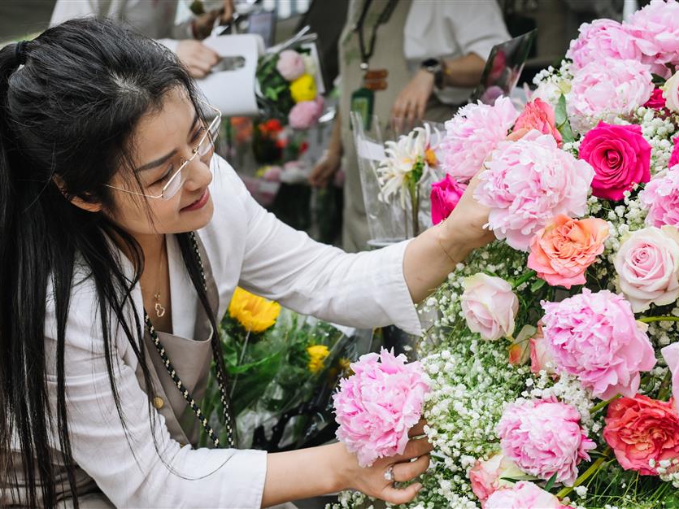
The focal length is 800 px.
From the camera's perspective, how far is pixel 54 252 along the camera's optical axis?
1.27 m

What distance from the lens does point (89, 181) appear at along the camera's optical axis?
120 cm

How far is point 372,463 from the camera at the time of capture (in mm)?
1104

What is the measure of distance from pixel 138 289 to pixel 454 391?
59 cm

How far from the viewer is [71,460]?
1.28m

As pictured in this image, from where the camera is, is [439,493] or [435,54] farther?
[435,54]

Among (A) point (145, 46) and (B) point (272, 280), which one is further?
(B) point (272, 280)

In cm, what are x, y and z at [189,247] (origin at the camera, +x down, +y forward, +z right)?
(-1, 147, -28)

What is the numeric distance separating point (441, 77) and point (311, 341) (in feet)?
2.97

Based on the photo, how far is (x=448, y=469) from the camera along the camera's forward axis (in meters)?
1.12

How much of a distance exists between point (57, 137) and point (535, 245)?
2.31ft

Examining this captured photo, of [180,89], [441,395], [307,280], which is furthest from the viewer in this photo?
[307,280]

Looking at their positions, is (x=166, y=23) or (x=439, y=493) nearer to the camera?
(x=439, y=493)

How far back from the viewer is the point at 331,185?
3090 millimetres

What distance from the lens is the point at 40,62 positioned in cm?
120

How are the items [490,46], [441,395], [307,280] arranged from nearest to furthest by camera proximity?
1. [441,395]
2. [307,280]
3. [490,46]

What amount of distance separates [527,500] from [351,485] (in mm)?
369

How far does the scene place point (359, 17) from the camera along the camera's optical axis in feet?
8.08

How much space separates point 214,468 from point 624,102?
2.72 ft

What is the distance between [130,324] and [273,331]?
46 cm

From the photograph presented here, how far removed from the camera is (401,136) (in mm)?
1698

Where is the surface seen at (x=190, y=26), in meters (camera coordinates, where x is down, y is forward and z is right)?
(-0.72, 2.52, -0.47)

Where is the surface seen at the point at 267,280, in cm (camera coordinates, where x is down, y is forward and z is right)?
(5, 158, -14)
